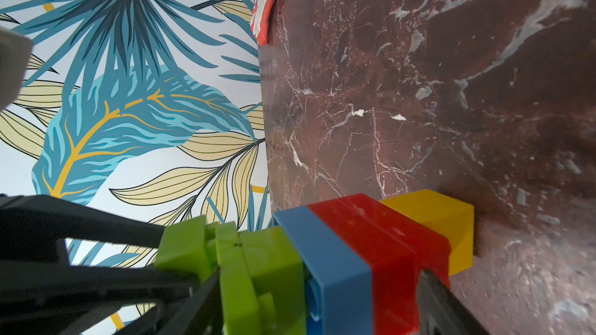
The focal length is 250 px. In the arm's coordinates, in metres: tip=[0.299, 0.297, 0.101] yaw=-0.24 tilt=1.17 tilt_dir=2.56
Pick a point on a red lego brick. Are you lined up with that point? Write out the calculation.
Red lego brick: at (380, 248)
Where the gripper would land if it went straight down: (322, 282)
Error right in the picture ~ 0.003 m
Error up in the picture ~ 0.008 m
Picture right, in the arm's axes = (cos(yaw), sin(yaw)) = (cos(-0.24), sin(-0.24)) = (0.971, -0.238)
Picture up, in the arm's axes = (-sin(yaw), cos(yaw)) = (0.238, 0.971)
Move = error right * picture right + error up * picture up = 0.003 * (0.971, -0.238) + 0.008 * (0.238, 0.971) = (0.005, 0.007) m
Target = tip + move = (0.299, 0.297) + (0.005, 0.007) = (0.304, 0.304) m
Distance to move = sqrt(0.005**2 + 0.007**2) = 0.009 m
Lined up (within 0.02 m)? 0.009 < 0.02, so yes
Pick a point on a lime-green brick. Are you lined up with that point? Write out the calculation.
Lime-green brick: at (274, 262)
Where the gripper would land if it went straight down: (322, 282)
Error right in the picture ~ -0.007 m
Error up in the picture ~ 0.007 m
Picture right, in the arm's axes = (cos(yaw), sin(yaw)) = (cos(-0.24), sin(-0.24)) = (0.971, -0.238)
Picture up, in the arm's axes = (-sin(yaw), cos(yaw)) = (0.238, 0.971)
Move = error right * picture right + error up * picture up = -0.007 * (0.971, -0.238) + 0.007 * (0.238, 0.971) = (-0.005, 0.008) m
Target = tip + move = (0.299, 0.297) + (-0.005, 0.008) = (0.294, 0.305) m
Distance to move = sqrt((-0.005)**2 + 0.008**2) = 0.009 m
Lined up (within 0.02 m)? 0.009 < 0.02, so yes
